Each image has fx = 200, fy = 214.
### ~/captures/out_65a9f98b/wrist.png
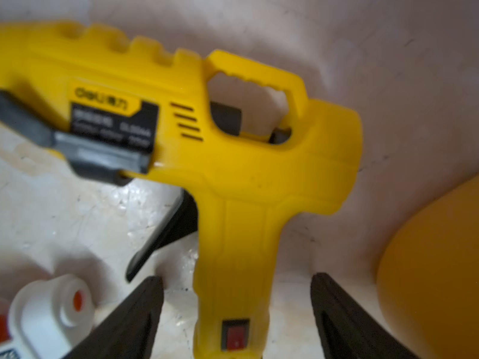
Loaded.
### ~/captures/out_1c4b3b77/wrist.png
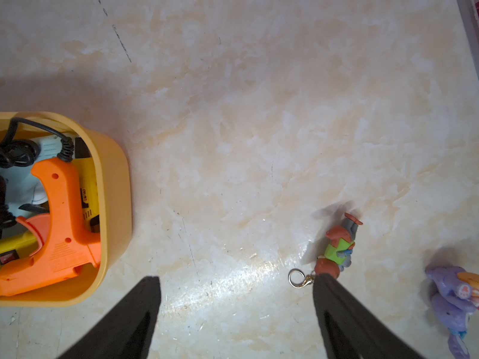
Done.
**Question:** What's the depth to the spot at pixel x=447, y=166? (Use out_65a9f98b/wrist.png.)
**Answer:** 9.7 centimetres

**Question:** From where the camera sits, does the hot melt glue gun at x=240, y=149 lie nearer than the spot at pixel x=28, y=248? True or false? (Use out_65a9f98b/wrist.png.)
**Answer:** True

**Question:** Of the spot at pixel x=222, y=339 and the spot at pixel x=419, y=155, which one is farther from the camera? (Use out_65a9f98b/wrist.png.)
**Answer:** The spot at pixel x=419, y=155

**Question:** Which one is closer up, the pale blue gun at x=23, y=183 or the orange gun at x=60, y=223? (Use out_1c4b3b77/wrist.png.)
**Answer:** The orange gun

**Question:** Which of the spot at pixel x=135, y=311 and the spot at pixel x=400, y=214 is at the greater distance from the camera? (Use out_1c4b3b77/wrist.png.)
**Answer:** The spot at pixel x=400, y=214

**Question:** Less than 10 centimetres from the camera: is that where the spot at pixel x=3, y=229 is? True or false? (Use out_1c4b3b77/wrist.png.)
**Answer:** False

